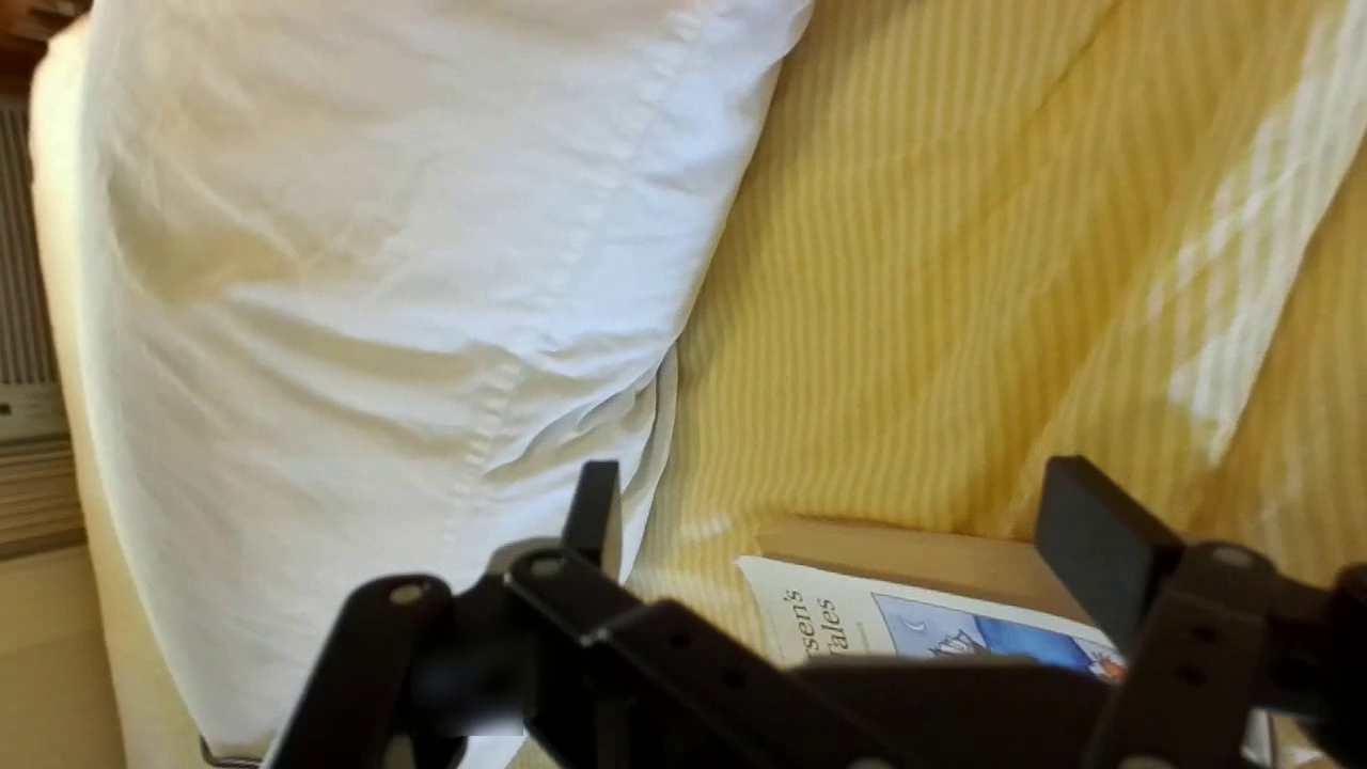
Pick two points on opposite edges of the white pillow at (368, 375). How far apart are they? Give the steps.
Actual size ~ 29.2 cm
Opposite edges: (90, 375), (673, 375)
Size in the image = 673 - 90 = 583 px
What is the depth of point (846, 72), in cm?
34.4
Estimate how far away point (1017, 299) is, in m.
0.31
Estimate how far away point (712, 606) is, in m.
0.44
